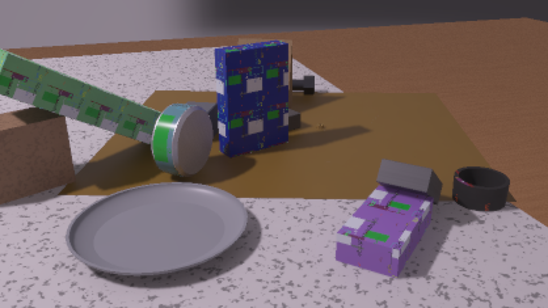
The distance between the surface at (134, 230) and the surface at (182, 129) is 5.2 in.
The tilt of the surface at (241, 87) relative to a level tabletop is 90°.
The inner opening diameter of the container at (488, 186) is 1.9 in.
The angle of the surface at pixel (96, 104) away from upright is 0°.
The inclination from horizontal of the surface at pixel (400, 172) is 55°.
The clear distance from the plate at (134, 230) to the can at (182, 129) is 0.9 in.
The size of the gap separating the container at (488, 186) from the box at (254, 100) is 9.5 in.
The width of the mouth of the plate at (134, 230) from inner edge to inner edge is 6.4 in.
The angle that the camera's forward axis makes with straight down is 67°.
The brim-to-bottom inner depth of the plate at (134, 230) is 0.5 in.
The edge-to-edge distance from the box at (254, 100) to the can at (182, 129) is 0.9 in.
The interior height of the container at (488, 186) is 0.8 in.
